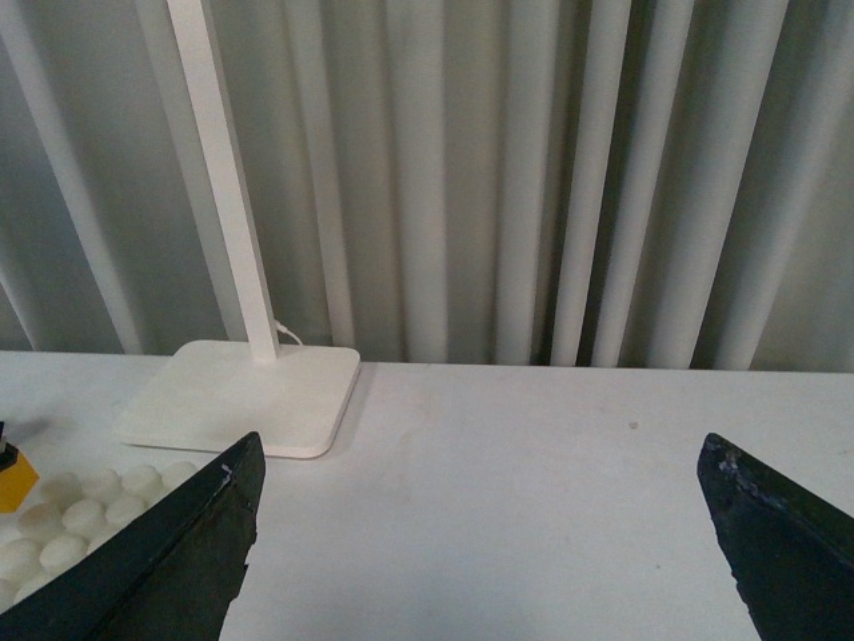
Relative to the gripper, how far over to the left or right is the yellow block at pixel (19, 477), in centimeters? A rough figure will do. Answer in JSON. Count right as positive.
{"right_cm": -31}
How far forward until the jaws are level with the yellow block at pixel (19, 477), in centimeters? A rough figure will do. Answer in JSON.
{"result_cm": 20}
